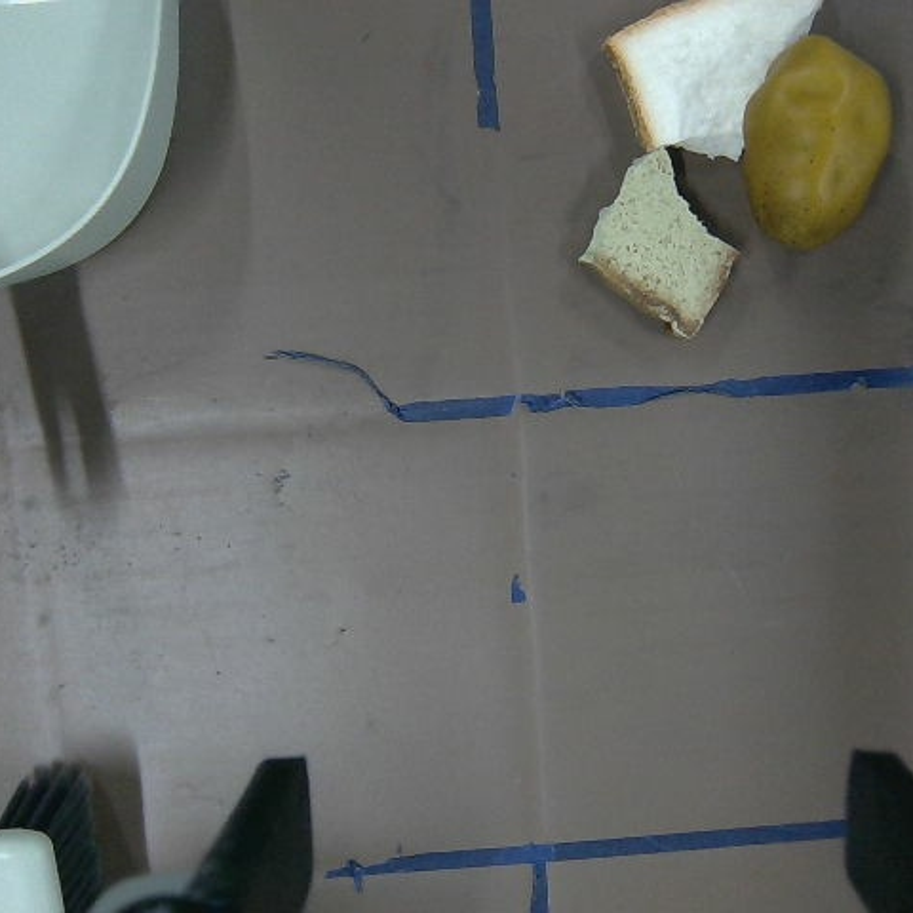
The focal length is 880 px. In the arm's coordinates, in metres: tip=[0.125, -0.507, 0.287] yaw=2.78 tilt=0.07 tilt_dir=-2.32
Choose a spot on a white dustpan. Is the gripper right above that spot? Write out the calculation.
White dustpan: pixel (35, 105)
Spot straight below the gripper: (519, 544)
Error right in the picture ≈ -0.228 m
Error up in the picture ≈ 0.222 m
Picture right, in the arm's axes = (cos(yaw), sin(yaw)) = (cos(2.78), sin(2.78)) = (-0.935, 0.354)
Picture up, in the arm's axes = (-sin(yaw), cos(yaw)) = (-0.354, -0.935)
Move = error right * picture right + error up * picture up = -0.228 * (-0.935, 0.354) + 0.222 * (-0.354, -0.935) = (0.135, -0.288) m
Target = tip + move = (0.125, -0.507) + (0.135, -0.288) = (0.260, -0.795) m
Length of the move = sqrt(0.135^2 + (-0.288)^2) = 0.318 m
Lined up (within 0.02 m)? 0.318 >= 0.02, so no
